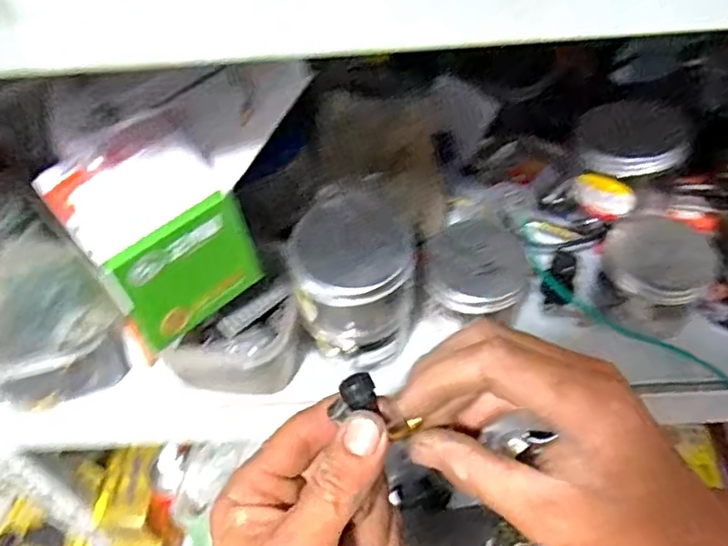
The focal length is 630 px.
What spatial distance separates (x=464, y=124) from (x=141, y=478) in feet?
1.72

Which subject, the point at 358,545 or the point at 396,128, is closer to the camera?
the point at 358,545

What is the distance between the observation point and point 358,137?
21.09 inches

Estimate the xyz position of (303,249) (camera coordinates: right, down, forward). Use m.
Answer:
(-0.042, -0.016, 0.428)

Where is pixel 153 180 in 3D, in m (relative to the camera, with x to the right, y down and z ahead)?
(-0.129, -0.057, 0.383)

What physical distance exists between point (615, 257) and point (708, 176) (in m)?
0.20

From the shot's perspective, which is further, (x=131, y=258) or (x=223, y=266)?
(x=223, y=266)

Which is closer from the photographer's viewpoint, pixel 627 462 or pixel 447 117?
pixel 627 462

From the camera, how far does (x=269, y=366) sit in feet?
1.58

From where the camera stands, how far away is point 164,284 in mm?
399

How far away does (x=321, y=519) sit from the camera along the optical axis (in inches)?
9.64

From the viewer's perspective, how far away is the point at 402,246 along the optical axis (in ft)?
1.40

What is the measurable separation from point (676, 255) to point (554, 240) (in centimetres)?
11.0

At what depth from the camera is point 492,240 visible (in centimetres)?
50.6

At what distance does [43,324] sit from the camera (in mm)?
474

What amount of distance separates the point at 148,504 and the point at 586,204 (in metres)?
0.55

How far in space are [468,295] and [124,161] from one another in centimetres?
26.2

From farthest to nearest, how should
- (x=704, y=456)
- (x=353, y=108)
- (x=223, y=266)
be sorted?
(x=704, y=456), (x=353, y=108), (x=223, y=266)

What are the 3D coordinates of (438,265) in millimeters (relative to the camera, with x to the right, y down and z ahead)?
(58, -6, 486)

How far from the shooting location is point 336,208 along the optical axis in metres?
0.45

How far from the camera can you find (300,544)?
0.779ft

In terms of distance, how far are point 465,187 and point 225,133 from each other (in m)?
0.32

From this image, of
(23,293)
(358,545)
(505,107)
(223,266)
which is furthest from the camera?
(505,107)
